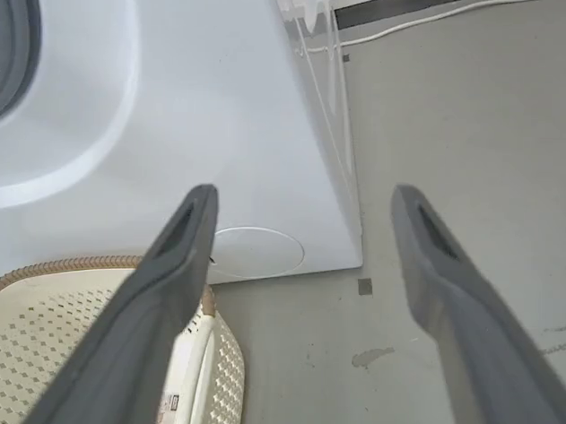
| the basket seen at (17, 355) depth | 52 cm |
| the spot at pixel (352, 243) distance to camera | 47 cm |
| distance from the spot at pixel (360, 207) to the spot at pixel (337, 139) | 17 cm |
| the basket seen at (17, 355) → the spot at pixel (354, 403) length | 38 cm |
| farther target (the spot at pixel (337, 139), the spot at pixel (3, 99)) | the spot at pixel (337, 139) |
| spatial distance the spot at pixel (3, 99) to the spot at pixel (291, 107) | 23 cm |
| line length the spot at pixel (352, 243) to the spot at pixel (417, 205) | 37 cm |
